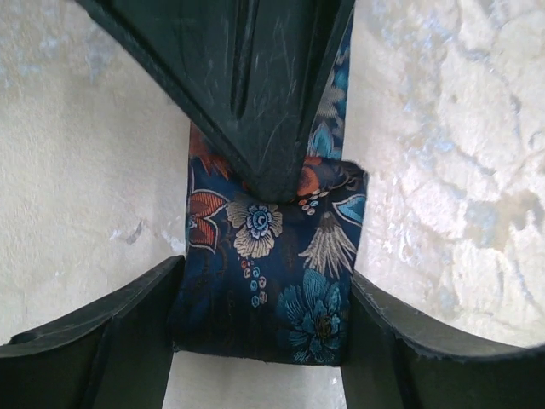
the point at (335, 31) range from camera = 9 cm
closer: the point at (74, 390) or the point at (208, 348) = The point at (74, 390)
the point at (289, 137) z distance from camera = 11 cm
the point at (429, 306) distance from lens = 18 cm
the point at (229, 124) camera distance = 10 cm
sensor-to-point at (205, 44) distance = 9 cm
